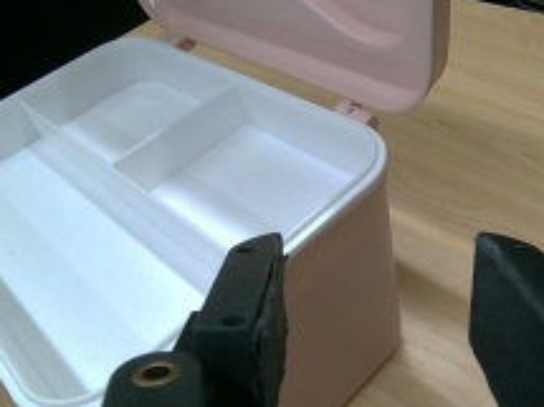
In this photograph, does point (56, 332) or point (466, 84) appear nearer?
point (56, 332)

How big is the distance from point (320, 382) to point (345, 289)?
50mm

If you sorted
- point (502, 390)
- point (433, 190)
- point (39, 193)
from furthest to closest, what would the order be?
point (433, 190), point (39, 193), point (502, 390)

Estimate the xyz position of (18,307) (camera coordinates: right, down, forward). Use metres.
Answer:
(-0.104, 0.044, 0.239)

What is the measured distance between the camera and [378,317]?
0.257 m

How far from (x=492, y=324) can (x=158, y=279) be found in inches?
6.49

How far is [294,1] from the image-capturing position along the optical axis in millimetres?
249

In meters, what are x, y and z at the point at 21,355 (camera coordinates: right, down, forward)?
(-0.090, 0.055, 0.206)

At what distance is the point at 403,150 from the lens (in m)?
0.412

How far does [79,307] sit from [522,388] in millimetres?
192

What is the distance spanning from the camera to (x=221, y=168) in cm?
27.2

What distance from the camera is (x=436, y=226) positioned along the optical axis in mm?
349

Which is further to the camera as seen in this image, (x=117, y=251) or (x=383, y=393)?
(x=383, y=393)

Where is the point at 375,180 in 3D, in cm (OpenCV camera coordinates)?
(3.9, -0.8, 20.3)

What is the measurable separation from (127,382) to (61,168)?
0.261 meters

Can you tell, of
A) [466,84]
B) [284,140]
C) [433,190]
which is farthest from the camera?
[466,84]

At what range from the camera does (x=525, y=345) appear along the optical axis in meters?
0.075

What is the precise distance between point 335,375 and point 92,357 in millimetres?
107

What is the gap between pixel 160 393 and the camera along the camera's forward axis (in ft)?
0.212

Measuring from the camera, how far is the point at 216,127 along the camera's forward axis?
285 millimetres

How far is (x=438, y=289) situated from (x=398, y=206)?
7.8 centimetres

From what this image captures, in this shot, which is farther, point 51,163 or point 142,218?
point 51,163

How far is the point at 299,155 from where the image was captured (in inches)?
10.39
